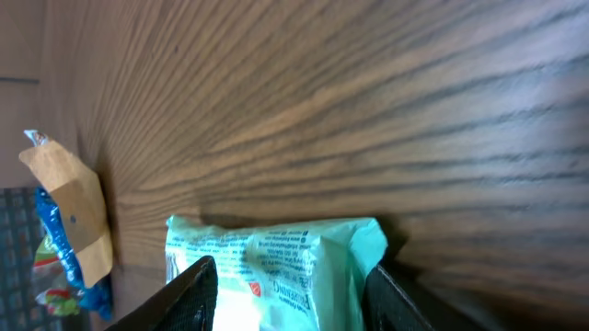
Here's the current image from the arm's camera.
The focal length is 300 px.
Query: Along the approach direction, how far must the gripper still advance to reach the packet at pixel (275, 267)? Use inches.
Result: 0.2
